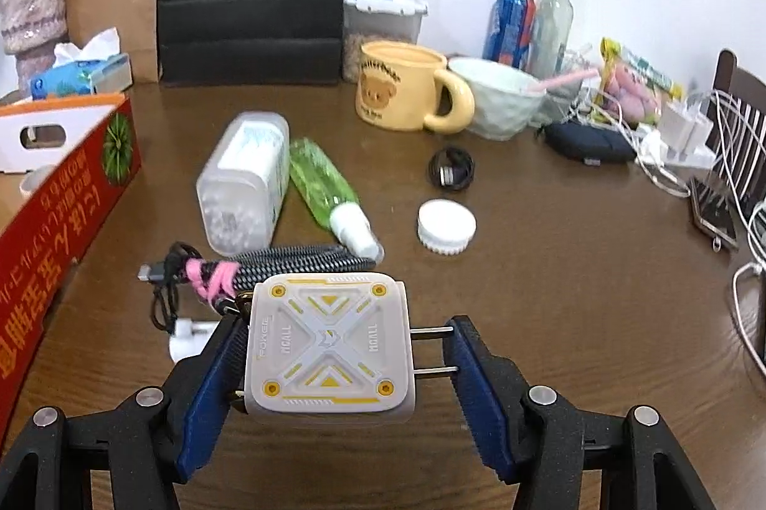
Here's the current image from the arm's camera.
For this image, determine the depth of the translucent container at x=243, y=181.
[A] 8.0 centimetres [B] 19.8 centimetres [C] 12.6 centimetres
B
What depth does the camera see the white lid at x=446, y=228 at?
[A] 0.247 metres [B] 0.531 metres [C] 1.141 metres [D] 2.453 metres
A
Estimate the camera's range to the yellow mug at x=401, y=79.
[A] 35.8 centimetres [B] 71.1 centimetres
A
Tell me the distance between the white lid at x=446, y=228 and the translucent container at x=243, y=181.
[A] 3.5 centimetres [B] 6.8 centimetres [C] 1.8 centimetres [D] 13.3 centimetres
D
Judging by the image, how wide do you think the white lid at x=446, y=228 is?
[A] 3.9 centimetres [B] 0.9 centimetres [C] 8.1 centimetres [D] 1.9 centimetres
A
